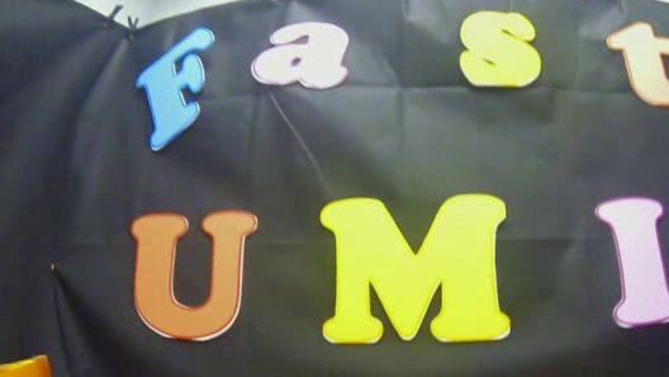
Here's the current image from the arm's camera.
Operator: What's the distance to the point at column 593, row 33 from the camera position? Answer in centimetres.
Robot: 83.9 centimetres from the camera.
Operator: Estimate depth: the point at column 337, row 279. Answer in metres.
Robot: Around 0.771 metres.
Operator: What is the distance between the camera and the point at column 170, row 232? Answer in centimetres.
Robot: Estimated at 87.3 centimetres.
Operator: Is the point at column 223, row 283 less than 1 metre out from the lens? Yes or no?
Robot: Yes.
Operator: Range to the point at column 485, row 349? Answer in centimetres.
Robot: Around 66.3 centimetres.
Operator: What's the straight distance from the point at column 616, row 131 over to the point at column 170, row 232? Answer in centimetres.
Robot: Roughly 104.1 centimetres in a straight line.
